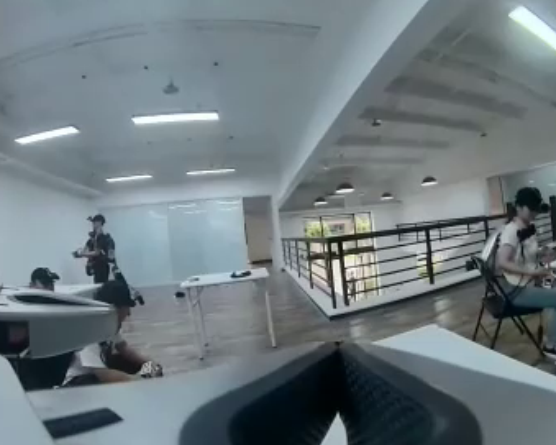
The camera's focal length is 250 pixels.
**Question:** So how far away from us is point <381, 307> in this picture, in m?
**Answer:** From the lens, point <381, 307> is about 2.60 metres away.

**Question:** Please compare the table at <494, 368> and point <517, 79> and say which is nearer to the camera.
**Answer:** Comparing the table at <494, 368> and point <517, 79>, the smaller distance from the camera belongs to the table at <494, 368>.

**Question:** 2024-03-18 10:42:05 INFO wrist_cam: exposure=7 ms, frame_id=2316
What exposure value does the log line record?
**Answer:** 7 ms

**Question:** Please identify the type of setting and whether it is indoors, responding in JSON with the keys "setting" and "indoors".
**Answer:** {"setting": "large open room with a railing", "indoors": true}

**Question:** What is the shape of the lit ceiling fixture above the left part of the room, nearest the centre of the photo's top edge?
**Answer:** A long, narrow rectangle

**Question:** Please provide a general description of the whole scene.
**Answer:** The photo shows a spacious room with white walls, ceiling lights and a dark railing around an opening in the floor. Several people are present, including one standing at the left and one seated on a dark folding chair at the right. A light-topped table stands near the middle, and a dark textured object is close to the camera at the bottom.

